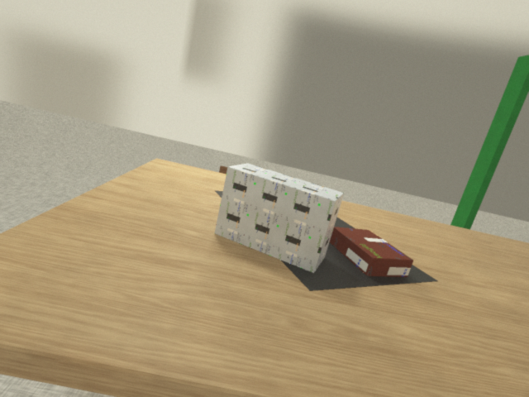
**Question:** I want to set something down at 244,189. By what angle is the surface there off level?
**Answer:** Approx. 90 degrees.

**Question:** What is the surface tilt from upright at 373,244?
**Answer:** Approx. 90 degrees.

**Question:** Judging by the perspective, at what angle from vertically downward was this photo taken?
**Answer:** Approx. 74 degrees.

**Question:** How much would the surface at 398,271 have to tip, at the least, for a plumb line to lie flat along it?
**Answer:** Approx. 0 degrees.

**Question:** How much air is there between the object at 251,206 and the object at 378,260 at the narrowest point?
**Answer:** Approx. 5 centimetres.

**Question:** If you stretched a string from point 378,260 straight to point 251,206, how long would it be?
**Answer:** Approx. 21 centimetres.

